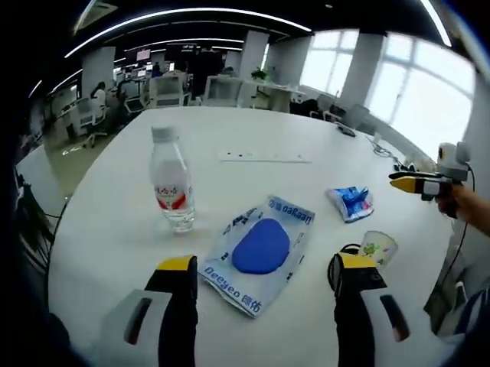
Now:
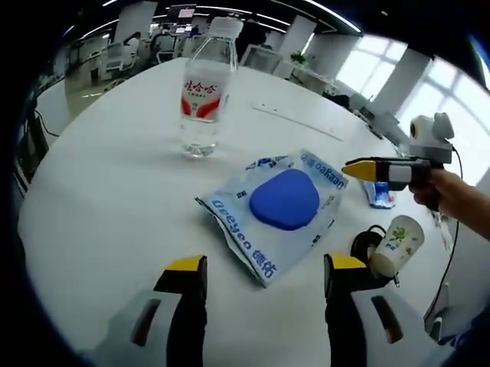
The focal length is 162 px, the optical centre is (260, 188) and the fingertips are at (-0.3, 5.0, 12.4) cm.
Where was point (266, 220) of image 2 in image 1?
[248, 271]
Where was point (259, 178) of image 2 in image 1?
[236, 237]
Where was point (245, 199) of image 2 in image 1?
[228, 258]
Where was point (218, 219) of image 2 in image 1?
[211, 282]
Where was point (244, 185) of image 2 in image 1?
[225, 247]
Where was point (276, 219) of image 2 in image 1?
[255, 268]
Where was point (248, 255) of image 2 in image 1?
[238, 301]
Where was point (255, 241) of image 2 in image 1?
[242, 290]
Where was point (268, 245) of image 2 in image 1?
[252, 290]
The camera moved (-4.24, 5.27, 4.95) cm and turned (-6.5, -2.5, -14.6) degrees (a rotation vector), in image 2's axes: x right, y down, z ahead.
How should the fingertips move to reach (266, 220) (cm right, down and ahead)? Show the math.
Match in image 1: (248, 271)
Lens distortion: too large to triangulate
Estimated depth ≈ 17.2 cm
Right of the camera = (x - centre x) · depth / focal length = (266 - 260) · 17.2 / 162 = 0.6 cm
Down from the camera = (y - centre y) · depth / focal length = (220 - 188) · 17.2 / 162 = 3.4 cm
From the fingertips = (right, down, depth) - fingertips = (0.6, 3.4, 17.2) - (-0.3, 5.0, 12.4) = (0.9, -1.6, 4.8) cm
Would closing now pinch that exact spot? no
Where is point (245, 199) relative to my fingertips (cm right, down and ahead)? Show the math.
Match in image 1: (228, 258)
Lens distortion: too large to triangulate
Estimated depth ≈ 17.9 cm
Right of the camera = (x - centre x) · depth / focal length = (245 - 260) · 17.9 / 162 = -1.7 cm
Down from the camera = (y - centre y) · depth / focal length = (199 - 188) · 17.9 / 162 = 1.2 cm
From the fingertips = (right, down, depth) - fingertips = (-1.7, 1.2, 17.9) - (-0.3, 5.0, 12.4) = (-1.4, -3.8, 5.5) cm
Would closing now pinch that exact spot? no
